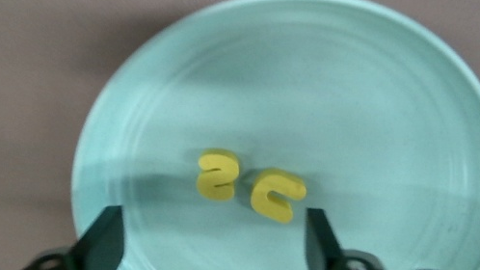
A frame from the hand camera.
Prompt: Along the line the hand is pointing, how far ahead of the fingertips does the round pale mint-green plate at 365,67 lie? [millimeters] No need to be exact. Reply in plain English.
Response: About 18 mm, forward only.

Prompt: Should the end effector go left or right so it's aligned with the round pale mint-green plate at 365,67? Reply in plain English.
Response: Right, as far as I can tell.

